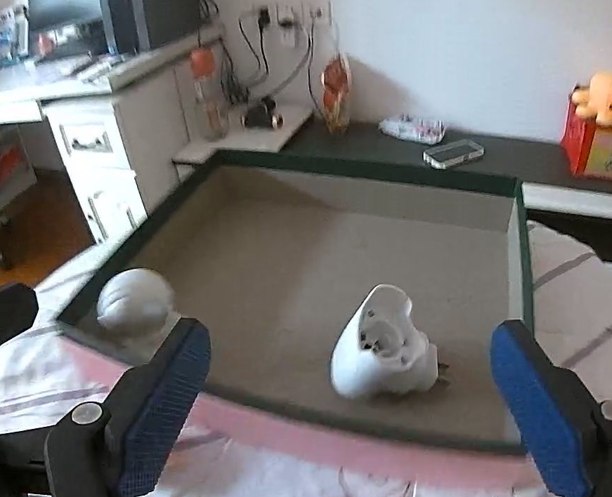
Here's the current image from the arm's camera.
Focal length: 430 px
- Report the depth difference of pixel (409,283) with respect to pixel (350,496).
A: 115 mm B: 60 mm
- A
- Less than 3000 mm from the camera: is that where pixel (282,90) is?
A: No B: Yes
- B
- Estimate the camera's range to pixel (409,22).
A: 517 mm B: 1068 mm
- B
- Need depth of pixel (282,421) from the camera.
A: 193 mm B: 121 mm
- A
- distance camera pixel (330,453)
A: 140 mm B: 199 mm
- B
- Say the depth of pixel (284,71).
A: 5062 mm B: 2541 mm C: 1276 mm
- C
